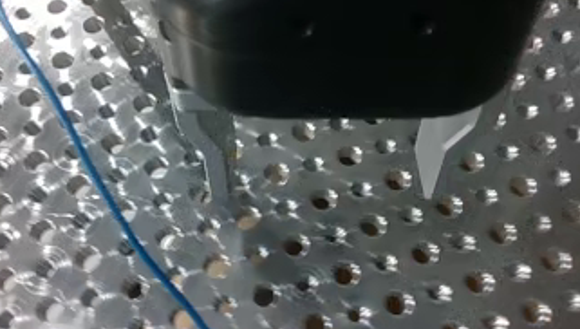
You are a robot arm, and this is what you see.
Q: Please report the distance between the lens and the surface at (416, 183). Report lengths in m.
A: 0.202 meters
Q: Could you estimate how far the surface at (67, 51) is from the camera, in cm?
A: 22.6 centimeters
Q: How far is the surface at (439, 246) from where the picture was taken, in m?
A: 0.193 meters
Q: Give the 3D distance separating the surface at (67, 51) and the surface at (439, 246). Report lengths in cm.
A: 16.6 centimeters
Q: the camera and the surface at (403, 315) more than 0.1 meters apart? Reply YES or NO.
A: YES
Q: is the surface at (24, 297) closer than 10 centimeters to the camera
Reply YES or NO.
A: NO
